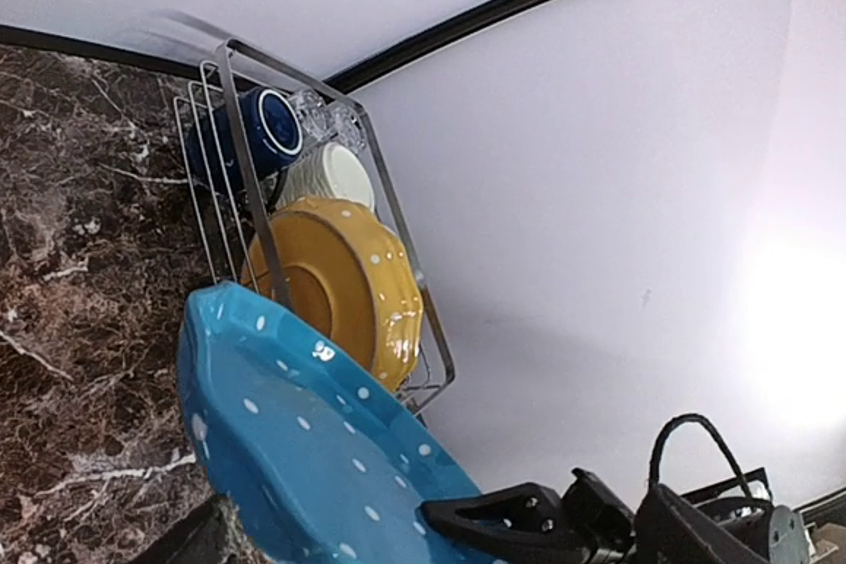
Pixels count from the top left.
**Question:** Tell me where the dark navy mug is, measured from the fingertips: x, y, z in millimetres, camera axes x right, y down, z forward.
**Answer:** (-149, -178, 348)

